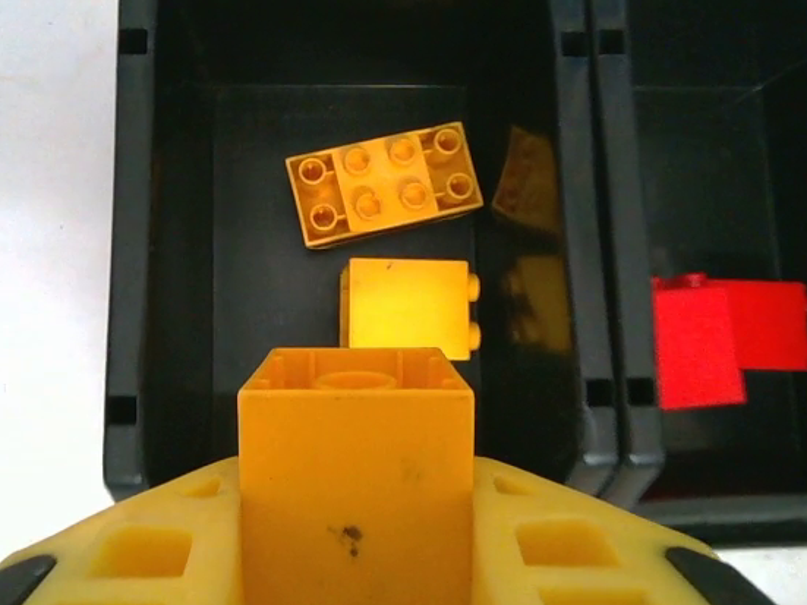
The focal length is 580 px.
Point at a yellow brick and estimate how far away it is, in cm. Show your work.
Position in the image: (402, 179)
Endpoints: (297, 204), (470, 162)
Apparent size = √((470 − 297)² + (204 − 162)²) = 178 px
Real size ≈ 6.3 cm
Depth = focal length × real size ÷ apparent size = 580 × 6.3 ÷ 178 = 20.5 cm
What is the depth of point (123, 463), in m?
0.130
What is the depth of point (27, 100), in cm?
21.8
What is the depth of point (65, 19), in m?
0.222
